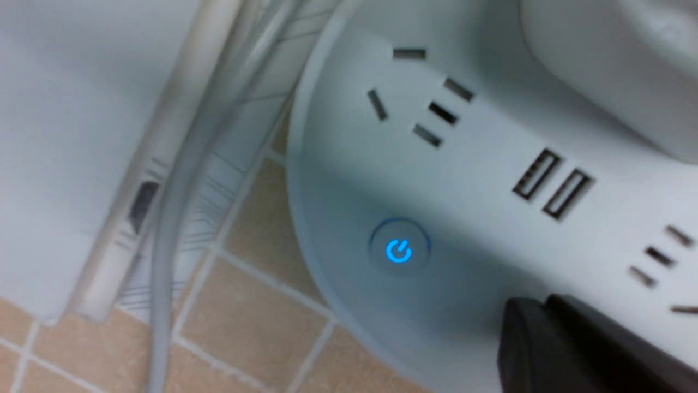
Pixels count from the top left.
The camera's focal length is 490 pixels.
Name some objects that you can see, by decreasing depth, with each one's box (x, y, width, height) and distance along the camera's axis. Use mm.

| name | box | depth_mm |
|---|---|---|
| gray cable | [147, 0, 155, 393] | 140 |
| white power adapter | [288, 0, 410, 392] | 123 |

